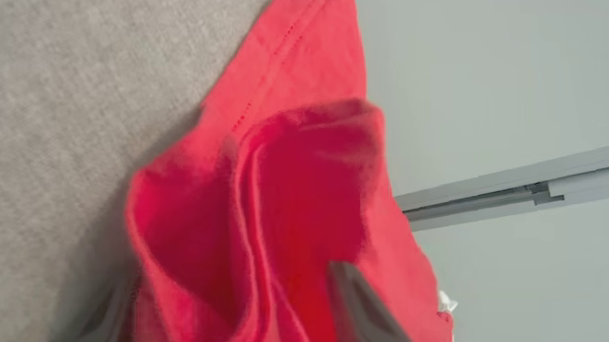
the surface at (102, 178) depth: 9.3 centimetres
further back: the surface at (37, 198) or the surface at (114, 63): the surface at (114, 63)
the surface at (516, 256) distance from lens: 68.7 centimetres
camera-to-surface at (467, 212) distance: 67.6 centimetres
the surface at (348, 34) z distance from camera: 21.1 centimetres
